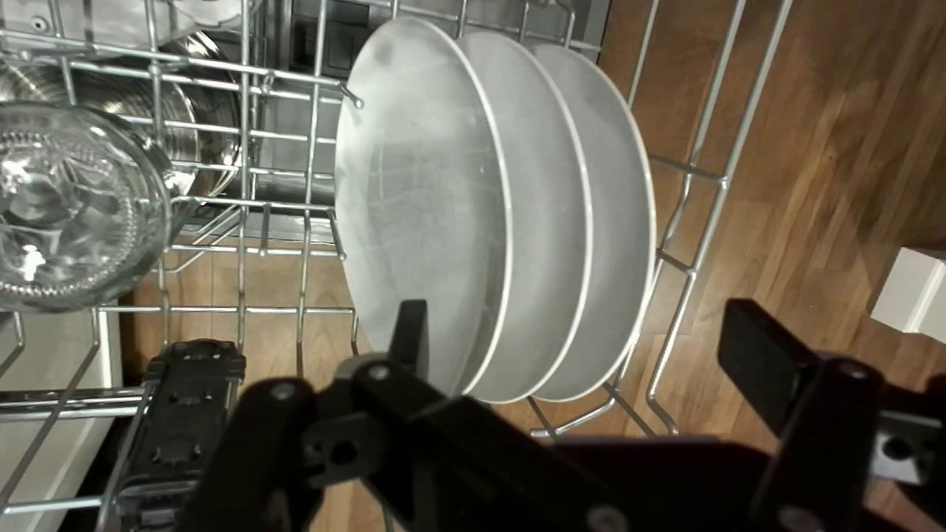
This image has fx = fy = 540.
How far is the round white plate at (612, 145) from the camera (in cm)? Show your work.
True size ≈ 15.1 cm
Edges: (594, 64), (594, 388)
Size in pixels = 388 - 64 = 324 px
Depth = focal length * true size / size in pixels = 540 * 15.1 / 324 = 25.2 cm
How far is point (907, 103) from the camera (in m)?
1.230
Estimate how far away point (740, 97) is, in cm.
111.6
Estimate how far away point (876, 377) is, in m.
0.113
